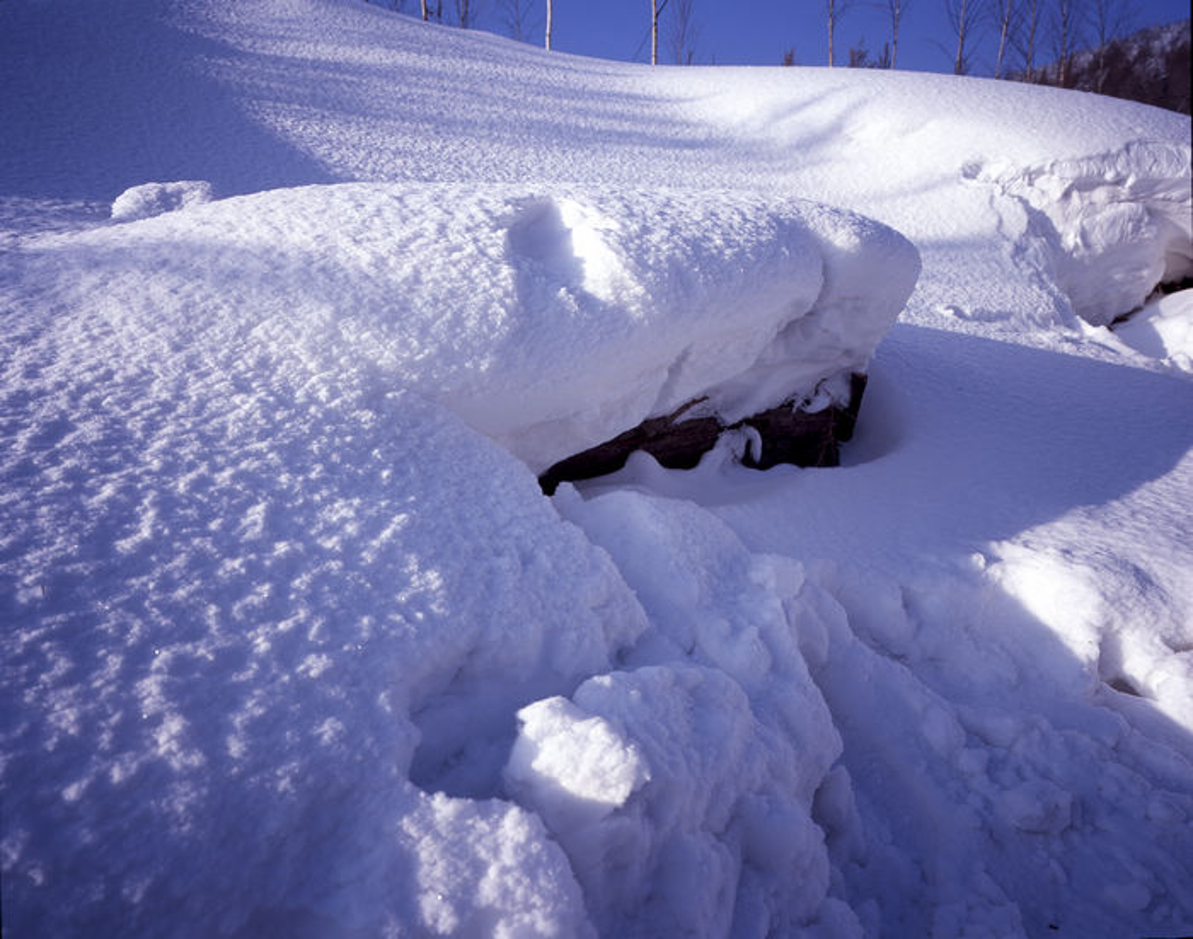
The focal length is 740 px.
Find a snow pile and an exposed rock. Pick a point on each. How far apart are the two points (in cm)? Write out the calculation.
Snow pile: at (159, 198), depth ≈ 274.0 cm
Exposed rock: at (706, 430), depth ≈ 250.2 cm
Gap in the image plane ≈ 217.1 cm
Depth gap = 274.0 - 250.2 = 23.8 cm
Straight-line distance = √(gap in the image plane² + depth gap²) = √(217.1² + 23.8²) = 218.4 cm
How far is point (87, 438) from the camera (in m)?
1.453
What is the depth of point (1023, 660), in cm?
204.5
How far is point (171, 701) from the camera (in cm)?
120.3
